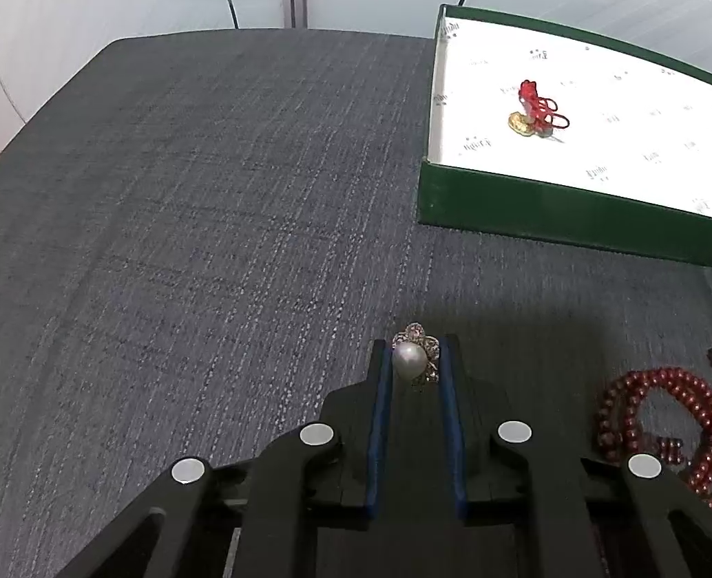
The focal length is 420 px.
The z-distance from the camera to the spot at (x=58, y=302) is one hundred seventy millimetres.
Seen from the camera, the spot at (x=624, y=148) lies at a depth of two hundred twenty-three millimetres.
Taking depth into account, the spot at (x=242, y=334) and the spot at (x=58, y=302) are one hundred three millimetres apart.
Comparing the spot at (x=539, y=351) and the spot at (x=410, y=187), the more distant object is the spot at (x=410, y=187).
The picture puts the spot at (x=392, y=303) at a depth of one hundred sixty-seven millimetres.
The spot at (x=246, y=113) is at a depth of two hundred forty-two millimetres.
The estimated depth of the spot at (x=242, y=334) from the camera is one hundred sixty-one millimetres.
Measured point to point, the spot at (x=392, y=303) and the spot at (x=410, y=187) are sixty-six millimetres apart.
